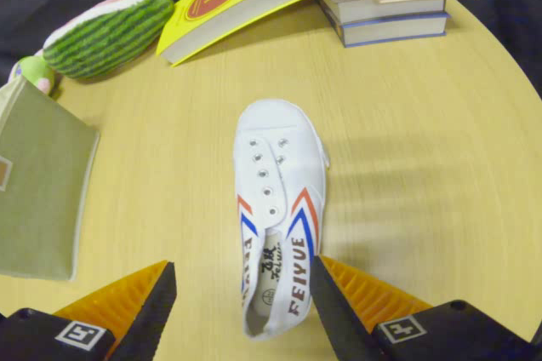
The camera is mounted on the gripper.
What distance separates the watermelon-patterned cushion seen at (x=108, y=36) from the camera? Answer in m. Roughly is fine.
0.40 meters.

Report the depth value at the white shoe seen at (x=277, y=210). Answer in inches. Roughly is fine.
8 inches.

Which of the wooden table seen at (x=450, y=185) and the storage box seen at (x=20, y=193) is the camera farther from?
The storage box.

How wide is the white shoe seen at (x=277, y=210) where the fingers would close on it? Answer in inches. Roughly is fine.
3 inches.

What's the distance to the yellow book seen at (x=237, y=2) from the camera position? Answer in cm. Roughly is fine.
31 centimeters.

